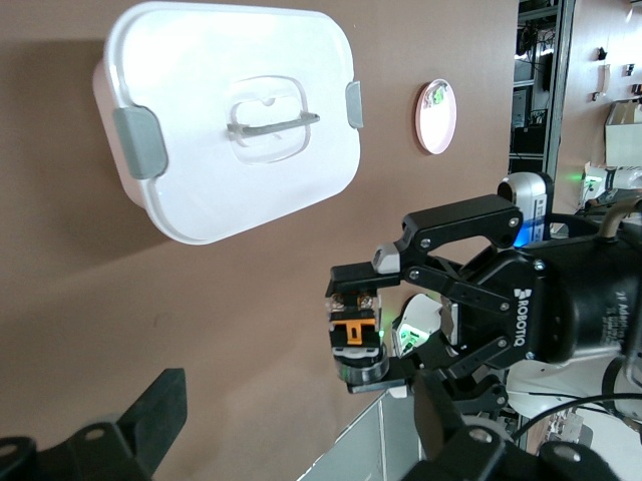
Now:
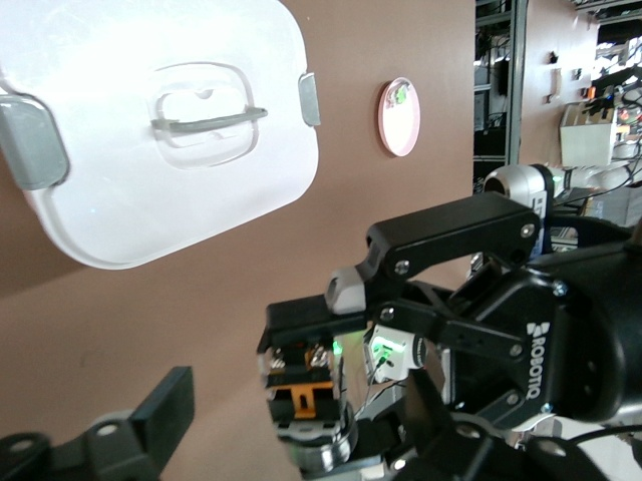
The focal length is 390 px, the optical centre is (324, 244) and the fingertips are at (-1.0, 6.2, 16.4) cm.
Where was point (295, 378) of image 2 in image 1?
[349, 315]
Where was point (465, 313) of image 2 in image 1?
[470, 279]
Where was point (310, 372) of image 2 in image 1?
[360, 312]
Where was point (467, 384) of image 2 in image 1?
[470, 331]
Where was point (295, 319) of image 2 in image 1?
[351, 275]
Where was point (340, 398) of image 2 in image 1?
[379, 331]
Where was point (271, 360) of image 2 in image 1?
[334, 302]
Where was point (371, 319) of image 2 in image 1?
[403, 278]
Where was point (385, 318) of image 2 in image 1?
[413, 277]
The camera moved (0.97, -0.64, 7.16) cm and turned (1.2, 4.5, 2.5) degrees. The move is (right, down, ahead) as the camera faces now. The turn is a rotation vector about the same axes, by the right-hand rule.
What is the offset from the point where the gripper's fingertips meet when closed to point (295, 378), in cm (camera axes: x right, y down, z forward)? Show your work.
Match in image 1: (349, 315)
Lens distortion: small
Without the rotation = (349, 315) rotated by (-1.2, -4.5, -2.5) degrees = (322, 323)
Disparity in y = 323 - 378 = -55 px
Pixels from centre = 323 - 244 = 79 px
Depth = (focal length * move down - pixels from centre * move ahead) / disparity = (390 * (-0.64) - 79 * 7.16) / (-55) = (-249.6 - 565.64) / (-55) = -815.24 / (-55) = 14.8 cm
Right of the camera = (x - centre x) * depth / focal length = (295 - 324) * 14.8 / 390 = -1.1 cm
Down from the camera = (y - centre y) * depth / focal length = (378 - 244) * 14.8 / 390 = 5.1 cm
From the fingertips = (right, down, depth) - fingertips = (-1.1, 5.1, 14.8) - (-1.0, 6.2, 16.4) = (-0.1, -1.1, -1.6) cm
Between the fingers? maybe
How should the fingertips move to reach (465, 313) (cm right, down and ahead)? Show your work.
Match in image 1: (470, 279)
Lens distortion: small
Without the rotation = (470, 279) rotated by (-1.2, -4.5, -2.5) degrees = (438, 281)
Disparity in y = 281 - 313 = -32 px
Pixels from centre = 281 - 244 = 37 px
Depth = (focal length * move down - pixels from centre * move ahead) / disparity = (390 * (-0.64) - 37 * 7.16) / (-32) = (-249.6 - 264.92) / (-32) = -514.52 / (-32) = 16.1 cm
Right of the camera = (x - centre x) * depth / focal length = (465 - 324) * 16.1 / 390 = 5.8 cm
Down from the camera = (y - centre y) * depth / focal length = (313 - 244) * 16.1 / 390 = 2.8 cm
From the fingertips = (right, down, depth) - fingertips = (5.8, 2.8, 16.1) - (-1.0, 6.2, 16.4) = (6.8, -3.4, -0.3) cm
Between the fingers? no
